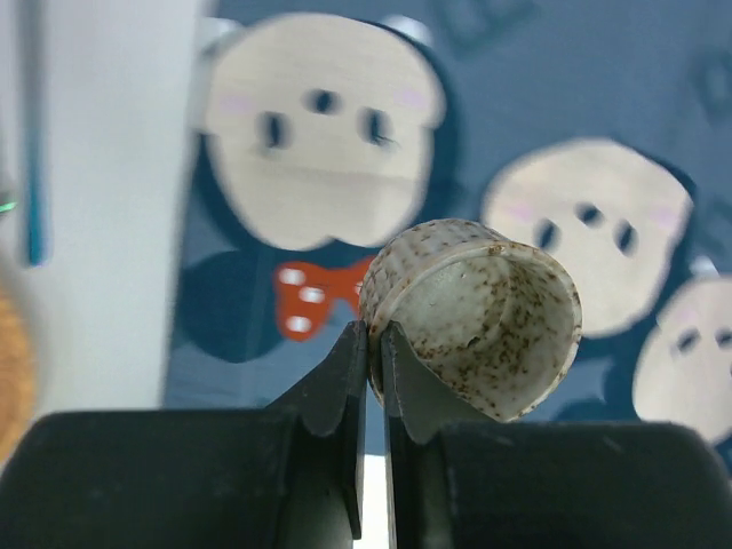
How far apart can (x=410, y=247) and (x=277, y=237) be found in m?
0.13

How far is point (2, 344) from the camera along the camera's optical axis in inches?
9.22

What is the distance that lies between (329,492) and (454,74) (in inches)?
9.80

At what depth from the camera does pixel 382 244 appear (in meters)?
0.27

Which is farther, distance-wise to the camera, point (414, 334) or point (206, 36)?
point (206, 36)

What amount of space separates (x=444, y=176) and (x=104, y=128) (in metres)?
0.19

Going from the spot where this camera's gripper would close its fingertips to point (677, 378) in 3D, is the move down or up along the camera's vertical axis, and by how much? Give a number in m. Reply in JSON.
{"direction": "down", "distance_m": 0.058}

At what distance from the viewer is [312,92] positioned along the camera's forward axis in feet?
0.80

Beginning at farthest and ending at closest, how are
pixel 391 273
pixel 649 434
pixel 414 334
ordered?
pixel 414 334, pixel 391 273, pixel 649 434

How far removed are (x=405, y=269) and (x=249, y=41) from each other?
0.17 metres

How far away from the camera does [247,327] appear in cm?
27.2

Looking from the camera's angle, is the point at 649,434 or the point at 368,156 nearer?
the point at 649,434

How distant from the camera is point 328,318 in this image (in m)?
0.28

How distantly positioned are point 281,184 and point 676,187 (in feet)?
0.84

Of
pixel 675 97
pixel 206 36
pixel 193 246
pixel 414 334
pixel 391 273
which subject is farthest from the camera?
pixel 675 97

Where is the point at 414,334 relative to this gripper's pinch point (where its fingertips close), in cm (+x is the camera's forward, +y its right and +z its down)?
(1.8, 1.5, 0.3)

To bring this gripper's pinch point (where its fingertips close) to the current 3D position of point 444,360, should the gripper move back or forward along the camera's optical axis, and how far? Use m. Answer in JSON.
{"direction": "forward", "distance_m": 0.022}

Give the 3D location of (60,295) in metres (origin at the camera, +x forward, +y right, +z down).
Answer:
(0.251, -0.177, 0.012)

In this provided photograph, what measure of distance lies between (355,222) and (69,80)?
0.542ft

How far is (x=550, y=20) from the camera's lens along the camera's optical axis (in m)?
0.25

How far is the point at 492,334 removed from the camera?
0.560 ft

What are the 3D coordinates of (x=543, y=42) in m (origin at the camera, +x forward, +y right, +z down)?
(0.257, 0.100, -0.135)

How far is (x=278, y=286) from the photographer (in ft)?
0.88

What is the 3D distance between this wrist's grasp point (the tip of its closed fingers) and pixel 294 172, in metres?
0.14

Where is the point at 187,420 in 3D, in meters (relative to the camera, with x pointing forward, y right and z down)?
(0.034, -0.014, 0.011)

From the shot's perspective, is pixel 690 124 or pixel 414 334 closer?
pixel 414 334

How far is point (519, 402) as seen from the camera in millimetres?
154
